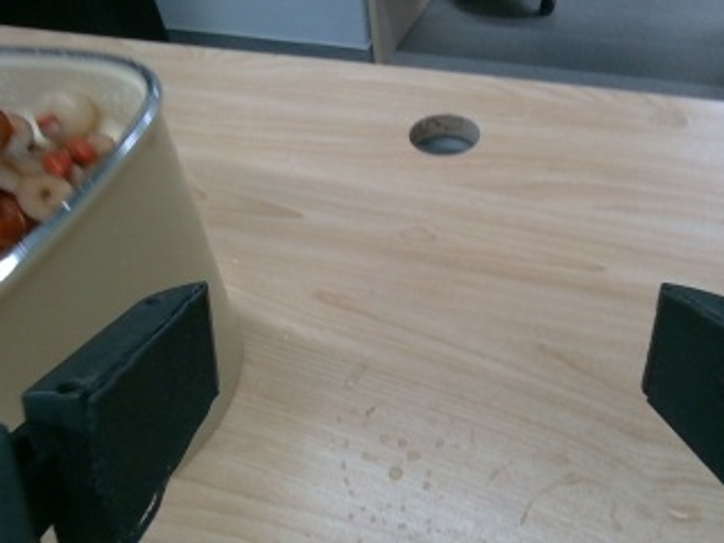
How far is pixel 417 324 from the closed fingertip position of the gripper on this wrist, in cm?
13.7

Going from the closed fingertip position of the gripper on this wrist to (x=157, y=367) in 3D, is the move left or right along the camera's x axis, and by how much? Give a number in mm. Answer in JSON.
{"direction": "left", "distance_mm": 44}

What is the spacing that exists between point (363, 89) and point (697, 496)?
0.341 meters

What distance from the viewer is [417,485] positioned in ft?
0.649

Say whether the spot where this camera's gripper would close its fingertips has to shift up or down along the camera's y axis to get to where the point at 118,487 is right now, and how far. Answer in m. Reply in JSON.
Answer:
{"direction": "down", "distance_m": 0.021}

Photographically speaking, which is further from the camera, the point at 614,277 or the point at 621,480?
the point at 614,277

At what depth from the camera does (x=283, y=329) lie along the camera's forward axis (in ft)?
0.835

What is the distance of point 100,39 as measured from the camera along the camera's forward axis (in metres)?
0.514

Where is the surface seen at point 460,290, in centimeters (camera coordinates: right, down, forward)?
(5.2, 1.0, 25.7)

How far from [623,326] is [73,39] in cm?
57.9

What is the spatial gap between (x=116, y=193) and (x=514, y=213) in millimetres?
217

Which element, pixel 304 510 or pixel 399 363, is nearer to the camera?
pixel 304 510

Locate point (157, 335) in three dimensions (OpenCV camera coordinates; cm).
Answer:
(-3.0, 0.9, 7.3)

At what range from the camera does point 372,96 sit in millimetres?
387

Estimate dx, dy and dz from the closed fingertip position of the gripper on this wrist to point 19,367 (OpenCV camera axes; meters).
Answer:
(-0.101, 0.018, 0.017)

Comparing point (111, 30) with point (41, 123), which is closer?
point (41, 123)

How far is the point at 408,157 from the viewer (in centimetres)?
33.4

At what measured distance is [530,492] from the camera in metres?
0.191

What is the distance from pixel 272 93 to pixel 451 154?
0.168m

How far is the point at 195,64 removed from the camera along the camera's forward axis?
45.3 cm

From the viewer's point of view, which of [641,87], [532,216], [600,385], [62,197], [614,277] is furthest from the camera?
[641,87]

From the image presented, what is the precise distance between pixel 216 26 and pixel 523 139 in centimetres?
165.1

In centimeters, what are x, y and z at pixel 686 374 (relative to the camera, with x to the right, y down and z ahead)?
(5.3, 1.7, 7.7)

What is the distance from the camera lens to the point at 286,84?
0.413 meters

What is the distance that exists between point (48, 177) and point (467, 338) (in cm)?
18.1

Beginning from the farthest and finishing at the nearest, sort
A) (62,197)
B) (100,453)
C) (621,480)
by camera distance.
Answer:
(621,480) → (62,197) → (100,453)

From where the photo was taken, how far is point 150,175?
6.19 inches
